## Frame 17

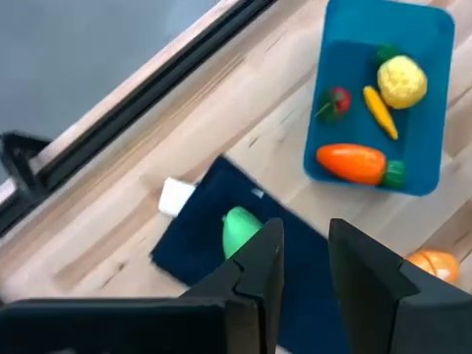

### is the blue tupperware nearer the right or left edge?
right

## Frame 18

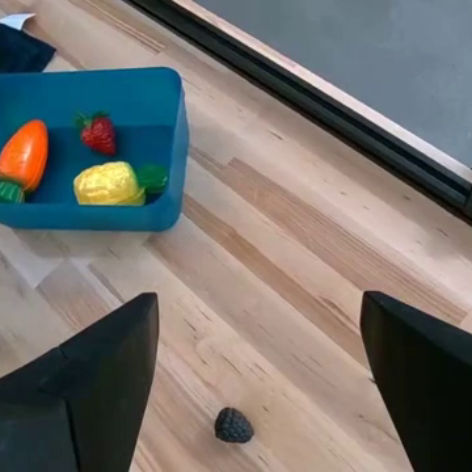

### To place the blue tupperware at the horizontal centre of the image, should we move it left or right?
right

